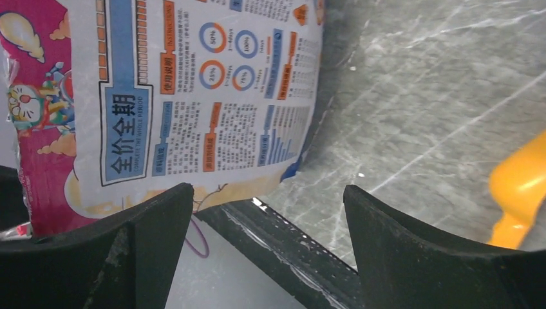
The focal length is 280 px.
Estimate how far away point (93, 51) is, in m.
0.186
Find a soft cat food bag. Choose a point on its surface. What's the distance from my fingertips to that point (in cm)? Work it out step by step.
Where the fingertips would meet: at (267, 188), depth ~ 14.9 cm
Soft cat food bag: at (160, 99), depth ~ 22.2 cm
Ahead = object depth - fingertip depth = 22.2 - 14.9 = 7.3 cm
Right of the fingertips ~ -8.8 cm
Down from the fingertips ~ -6.1 cm
Distance = sqrt(ahead**2 + right**2 + down**2) = sqrt(7.3**2 + (-8.8)**2 + (-6.1)**2) = 13.0 cm
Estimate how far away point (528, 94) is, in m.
0.279
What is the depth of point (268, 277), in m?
0.501
